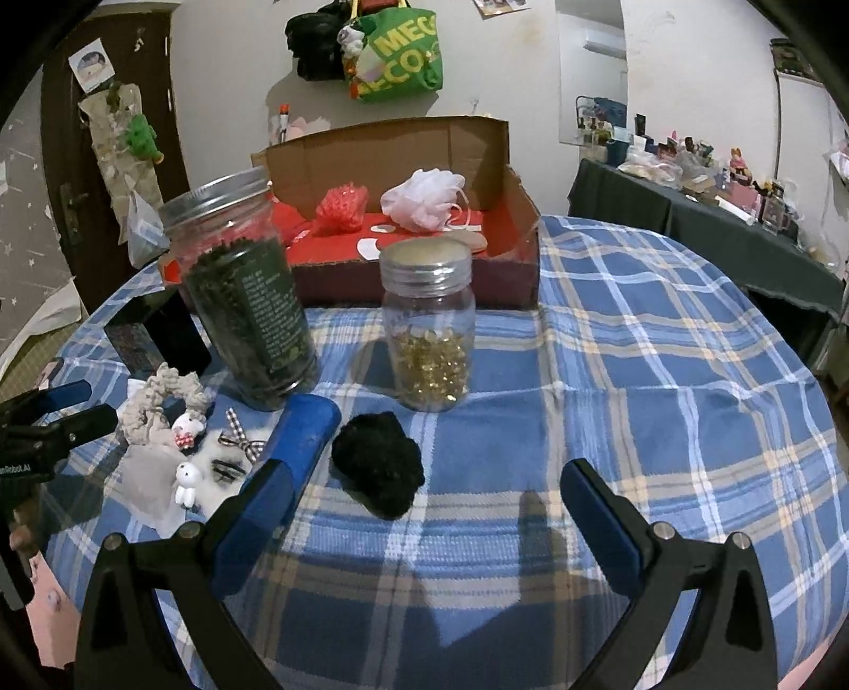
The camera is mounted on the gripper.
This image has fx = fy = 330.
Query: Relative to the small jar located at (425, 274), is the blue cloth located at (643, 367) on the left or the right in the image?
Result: Right
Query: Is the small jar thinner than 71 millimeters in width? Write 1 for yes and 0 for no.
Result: 1
